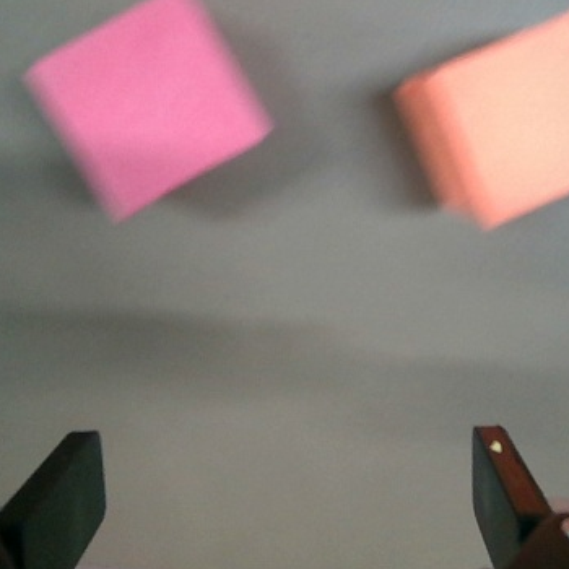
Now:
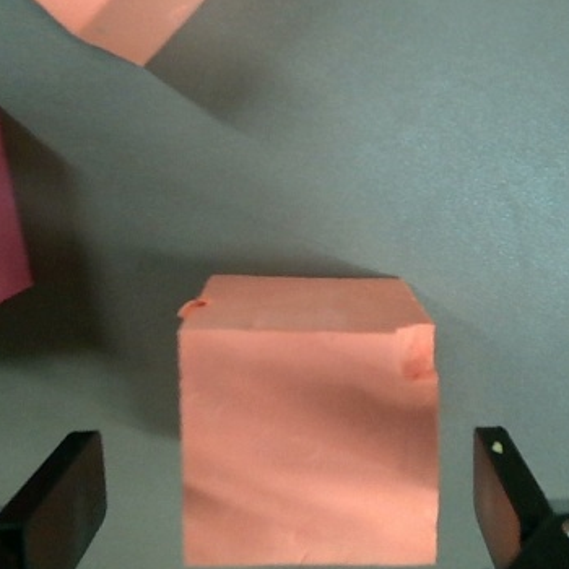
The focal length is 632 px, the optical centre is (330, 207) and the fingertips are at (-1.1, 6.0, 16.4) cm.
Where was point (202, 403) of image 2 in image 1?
[469, 106]
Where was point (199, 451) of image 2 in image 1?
[477, 134]
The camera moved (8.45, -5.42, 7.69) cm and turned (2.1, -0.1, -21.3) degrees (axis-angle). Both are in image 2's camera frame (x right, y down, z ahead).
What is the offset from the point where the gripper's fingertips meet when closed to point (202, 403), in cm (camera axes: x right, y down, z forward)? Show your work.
In image 1: (469, 106)
Lens distortion: small
Corrected for the turn = (469, 106) rotated by (-2.1, 0.1, 21.3) degrees = (492, 186)
Parallax in x = 492 - 202 = 290 px
Pixels from centre = 492 - 330 = 162 px
Depth = (focal length · move right - pixels from centre · move ahead) / parallax = (632 · 8.45 - 162 · 7.69) / 290 = (5340.4 - 1245.78) / 290 = 4094.62 / 290 = 14.1 cm
Right of the camera = (x - centre x) · depth / focal length = (202 - 330) · 14.1 / 632 = -2.9 cm
Down from the camera = (y - centre y) · depth / focal length = (403 - 207) · 14.1 / 632 = 4.4 cm
Offset = (right, down, depth) - fingertips = (-2.9, 4.4, 14.1) - (-1.1, 6.0, 16.4) = (-1.8, -1.6, -2.3) cm
Is that point where the fingertips would close? no
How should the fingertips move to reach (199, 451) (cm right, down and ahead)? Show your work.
In image 1: (477, 134)
Lens distortion: small
Corrected for the turn = (477, 134) rotated by (-2.1, 0.1, 21.3) degrees = (490, 215)
Parallax in x = 490 - 199 = 291 px
Pixels from centre = 490 - 330 = 160 px
Depth = (focal length · move right - pixels from centre · move ahead) / parallax = (632 · 8.45 - 160 · 7.69) / 291 = (5340.4 - 1230.4) / 291 = 4110 / 291 = 14.1 cm
Right of the camera = (x - centre x) · depth / focal length = (199 - 330) · 14.1 / 632 = -2.9 cm
Down from the camera = (y - centre y) · depth / focal length = (451 - 207) · 14.1 / 632 = 5.4 cm
Offset = (right, down, depth) - fingertips = (-2.9, 5.4, 14.1) - (-1.1, 6.0, 16.4) = (-1.8, -0.6, -2.3) cm
Is that point where the fingertips would close? yes
